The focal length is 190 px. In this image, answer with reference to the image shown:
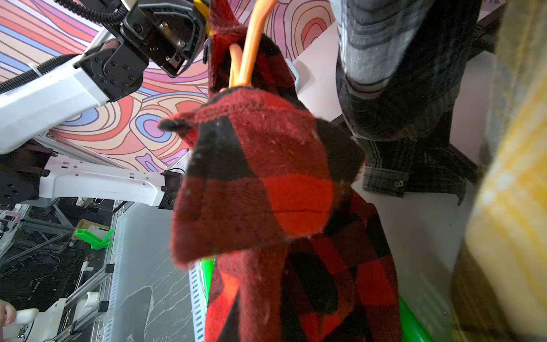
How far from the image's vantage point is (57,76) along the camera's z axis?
10.52 inches

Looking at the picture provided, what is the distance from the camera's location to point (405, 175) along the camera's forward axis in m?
0.319

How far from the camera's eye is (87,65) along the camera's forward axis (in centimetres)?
26.6

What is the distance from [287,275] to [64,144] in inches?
32.02

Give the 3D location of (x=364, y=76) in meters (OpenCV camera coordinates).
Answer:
(0.080, -0.071, 0.153)

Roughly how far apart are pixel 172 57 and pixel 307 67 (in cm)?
46.4

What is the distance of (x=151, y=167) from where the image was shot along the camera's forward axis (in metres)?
0.772

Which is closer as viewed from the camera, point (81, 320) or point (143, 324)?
point (143, 324)

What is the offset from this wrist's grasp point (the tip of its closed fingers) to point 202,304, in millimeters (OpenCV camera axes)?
(-142, 234, 343)

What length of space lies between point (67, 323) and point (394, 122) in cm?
116.7

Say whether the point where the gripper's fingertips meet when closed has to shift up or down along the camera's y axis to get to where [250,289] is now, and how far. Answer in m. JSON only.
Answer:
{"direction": "up", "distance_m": 0.017}

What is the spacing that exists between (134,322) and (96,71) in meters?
0.602

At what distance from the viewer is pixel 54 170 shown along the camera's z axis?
1.071 feet

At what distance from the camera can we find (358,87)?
0.168 metres

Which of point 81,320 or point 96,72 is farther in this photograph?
point 81,320

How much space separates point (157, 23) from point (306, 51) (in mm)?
535

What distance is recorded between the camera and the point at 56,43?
46.7cm

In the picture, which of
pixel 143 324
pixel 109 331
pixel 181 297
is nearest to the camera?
pixel 181 297

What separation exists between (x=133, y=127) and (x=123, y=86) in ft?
1.432

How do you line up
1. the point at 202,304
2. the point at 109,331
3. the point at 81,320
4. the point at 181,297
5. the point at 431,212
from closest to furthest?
the point at 431,212, the point at 202,304, the point at 181,297, the point at 109,331, the point at 81,320

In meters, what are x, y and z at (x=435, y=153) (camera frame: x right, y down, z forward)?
(0.248, -0.024, 0.277)

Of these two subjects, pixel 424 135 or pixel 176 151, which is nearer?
pixel 424 135

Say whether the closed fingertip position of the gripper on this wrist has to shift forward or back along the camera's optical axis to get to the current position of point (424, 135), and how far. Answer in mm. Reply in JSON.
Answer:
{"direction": "forward", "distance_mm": 159}

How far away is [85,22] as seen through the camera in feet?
1.521

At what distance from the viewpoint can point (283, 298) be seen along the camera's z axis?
0.066 m

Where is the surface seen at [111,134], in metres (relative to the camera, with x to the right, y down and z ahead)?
(-0.513, -0.113, 0.643)

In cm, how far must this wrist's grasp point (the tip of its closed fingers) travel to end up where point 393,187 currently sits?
32.1
